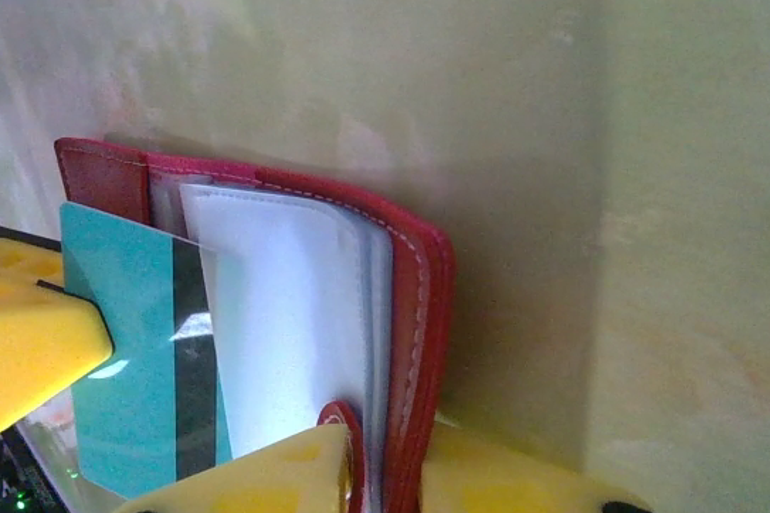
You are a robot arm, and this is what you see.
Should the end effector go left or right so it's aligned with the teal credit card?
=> Left.
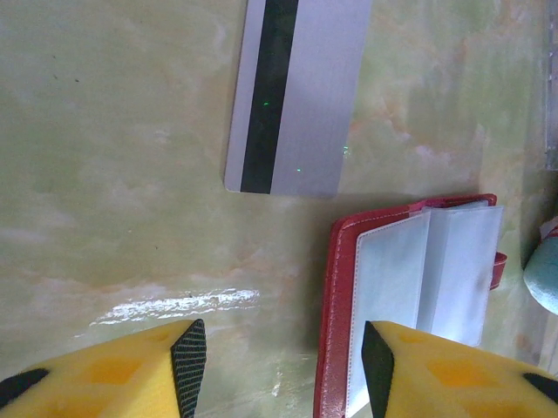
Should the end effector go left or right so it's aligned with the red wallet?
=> Right.
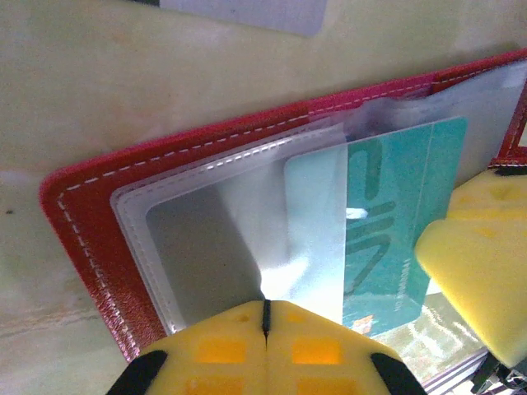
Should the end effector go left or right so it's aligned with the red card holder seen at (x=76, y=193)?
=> Left.
